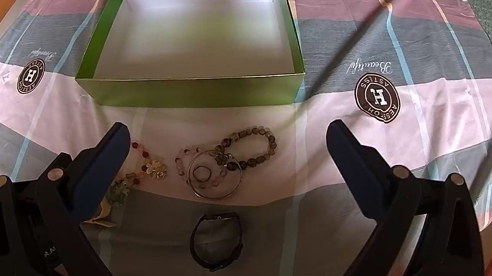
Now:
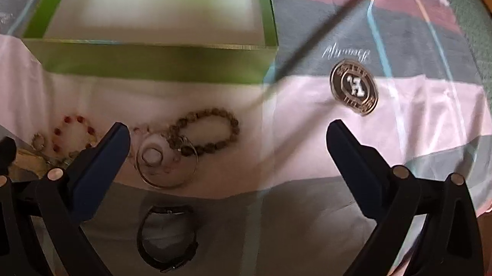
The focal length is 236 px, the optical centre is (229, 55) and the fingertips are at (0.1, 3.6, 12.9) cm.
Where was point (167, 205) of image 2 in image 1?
[216, 213]
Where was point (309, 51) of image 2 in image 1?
[334, 69]
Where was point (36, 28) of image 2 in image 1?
[87, 68]
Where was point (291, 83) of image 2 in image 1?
[319, 100]
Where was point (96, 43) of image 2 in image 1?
[145, 79]
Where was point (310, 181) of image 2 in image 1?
[339, 185]
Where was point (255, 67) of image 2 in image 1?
[286, 89]
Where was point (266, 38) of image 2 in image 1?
[294, 62]
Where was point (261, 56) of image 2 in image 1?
[290, 78]
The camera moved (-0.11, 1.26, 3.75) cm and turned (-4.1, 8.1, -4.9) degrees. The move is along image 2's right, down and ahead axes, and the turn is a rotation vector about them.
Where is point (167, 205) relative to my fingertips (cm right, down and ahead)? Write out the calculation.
In image 1: (216, 213)
Lens distortion: too large to triangulate
Depth by eye ≈ 18.4 cm
Right of the camera ≈ -5.8 cm
Down from the camera ≈ 14.2 cm
Offset = (right, down, depth) - fingertips = (-5.8, 14.2, 18.4) - (0.1, 3.6, 12.9) = (-5.9, 10.6, 5.5) cm
Would closing now pinch that exact spot? no
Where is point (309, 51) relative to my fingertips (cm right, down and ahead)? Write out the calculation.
In image 1: (334, 69)
Lens distortion: too large to triangulate
Depth by eye ≈ 29.2 cm
Right of the camera ≈ 10.3 cm
Down from the camera ≈ -0.6 cm
Offset = (right, down, depth) - fingertips = (10.3, -0.6, 29.2) - (0.1, 3.6, 12.9) = (10.2, -4.2, 16.3) cm
Would closing now pinch that exact spot? no
